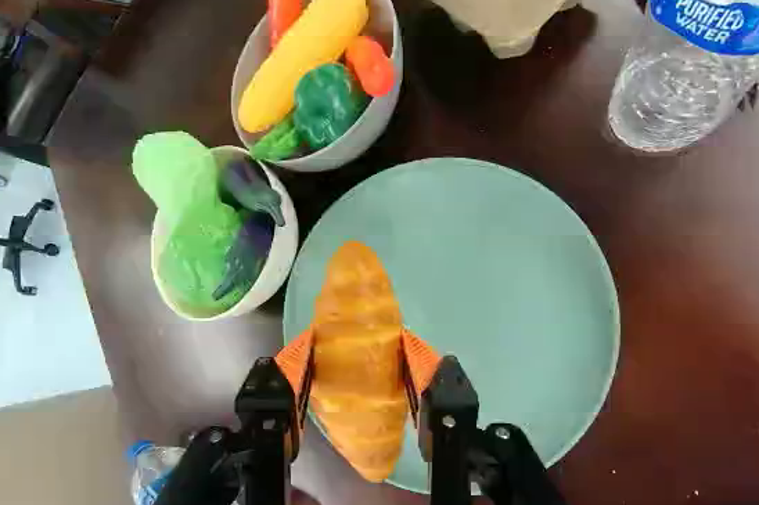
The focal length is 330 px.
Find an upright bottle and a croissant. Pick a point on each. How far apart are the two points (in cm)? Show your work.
Upright bottle: at (676, 93), depth ≈ 16.7 cm
Croissant: at (358, 363), depth ≈ 17.0 cm
Gap across the image ≈ 21.8 cm
Depth gap = 17.0 − 16.7 = 0.3 cm
Straight-line distance = √(gap across the image² + depth gap²) = √(21.8² + 0.3²) = 21.8 cm
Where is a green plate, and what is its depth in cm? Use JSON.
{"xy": [496, 307], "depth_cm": 24.1}
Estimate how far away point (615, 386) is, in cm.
21.0
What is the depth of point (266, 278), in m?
0.28
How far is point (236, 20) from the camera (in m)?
0.42
